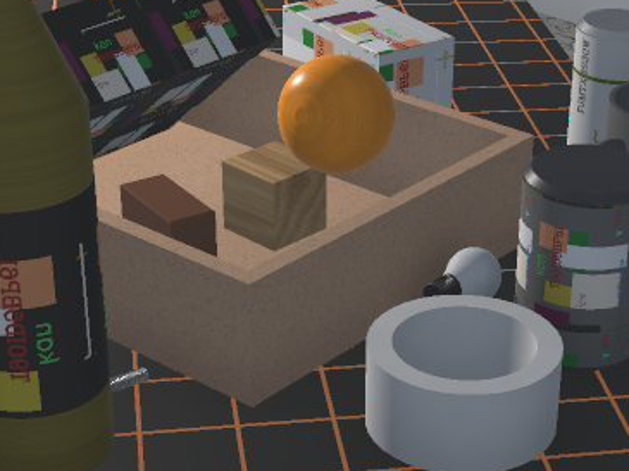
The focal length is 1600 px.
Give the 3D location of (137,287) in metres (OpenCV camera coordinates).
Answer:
(-0.098, 0.029, 0.893)

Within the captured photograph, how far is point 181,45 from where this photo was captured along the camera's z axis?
1.03 m

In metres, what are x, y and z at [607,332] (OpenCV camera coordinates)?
(0.162, 0.053, 0.879)

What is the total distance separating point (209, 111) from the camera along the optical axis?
1182 mm

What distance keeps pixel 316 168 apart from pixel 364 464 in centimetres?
24.4

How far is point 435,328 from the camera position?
86.6 cm

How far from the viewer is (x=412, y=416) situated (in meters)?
0.80

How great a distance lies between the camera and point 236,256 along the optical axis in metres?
1.01

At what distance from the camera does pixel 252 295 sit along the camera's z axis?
83.3 centimetres

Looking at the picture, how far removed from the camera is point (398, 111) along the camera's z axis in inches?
41.64

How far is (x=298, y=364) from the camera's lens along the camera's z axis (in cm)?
88.3

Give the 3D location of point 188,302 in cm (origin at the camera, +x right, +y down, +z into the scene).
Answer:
(-6.8, 3.6, 86.7)

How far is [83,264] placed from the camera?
764 millimetres
